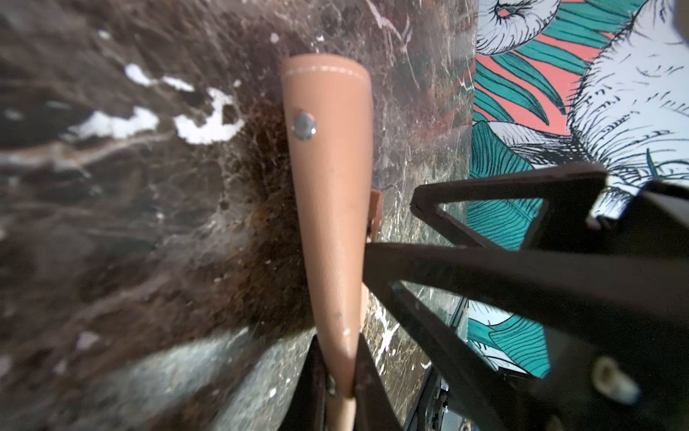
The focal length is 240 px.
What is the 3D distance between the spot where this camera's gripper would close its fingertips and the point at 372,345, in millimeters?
97

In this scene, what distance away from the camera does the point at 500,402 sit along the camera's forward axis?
71 mm

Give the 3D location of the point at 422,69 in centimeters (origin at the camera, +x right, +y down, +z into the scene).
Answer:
(8.2, -12.4, 23.1)

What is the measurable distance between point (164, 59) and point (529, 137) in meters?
0.654

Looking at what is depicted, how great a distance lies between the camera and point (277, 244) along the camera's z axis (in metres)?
0.098

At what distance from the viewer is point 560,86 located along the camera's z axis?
1.586 feet

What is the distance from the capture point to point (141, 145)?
60 millimetres

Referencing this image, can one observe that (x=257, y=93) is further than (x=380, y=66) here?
No

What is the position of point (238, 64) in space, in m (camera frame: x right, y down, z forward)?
(-0.033, -0.044, 0.080)

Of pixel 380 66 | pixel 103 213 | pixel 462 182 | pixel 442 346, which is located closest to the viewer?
pixel 103 213

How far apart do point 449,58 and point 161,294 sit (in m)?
0.376

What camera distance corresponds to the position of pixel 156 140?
63 millimetres

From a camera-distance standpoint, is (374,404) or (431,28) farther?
(431,28)

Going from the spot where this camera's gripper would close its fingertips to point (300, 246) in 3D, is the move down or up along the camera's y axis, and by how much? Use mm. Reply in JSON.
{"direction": "up", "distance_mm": 35}

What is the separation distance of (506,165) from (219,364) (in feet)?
2.105

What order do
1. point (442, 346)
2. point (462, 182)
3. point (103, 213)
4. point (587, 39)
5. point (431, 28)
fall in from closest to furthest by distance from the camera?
1. point (103, 213)
2. point (442, 346)
3. point (462, 182)
4. point (431, 28)
5. point (587, 39)

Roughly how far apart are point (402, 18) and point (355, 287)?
19.9cm

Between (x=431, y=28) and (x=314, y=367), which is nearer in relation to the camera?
(x=314, y=367)

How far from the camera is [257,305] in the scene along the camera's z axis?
92mm

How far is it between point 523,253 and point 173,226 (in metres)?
0.093

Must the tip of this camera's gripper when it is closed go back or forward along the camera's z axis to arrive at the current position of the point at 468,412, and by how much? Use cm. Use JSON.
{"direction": "back", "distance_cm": 2.0}

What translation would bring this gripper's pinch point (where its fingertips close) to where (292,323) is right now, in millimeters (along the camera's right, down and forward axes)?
(-19, -3, 13)

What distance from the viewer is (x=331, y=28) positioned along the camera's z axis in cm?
11.7

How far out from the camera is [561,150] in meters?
0.490

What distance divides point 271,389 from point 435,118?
280 millimetres

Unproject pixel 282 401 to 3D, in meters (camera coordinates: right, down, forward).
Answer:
(-0.024, 0.079, 0.105)

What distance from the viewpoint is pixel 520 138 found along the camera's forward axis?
52.6 cm
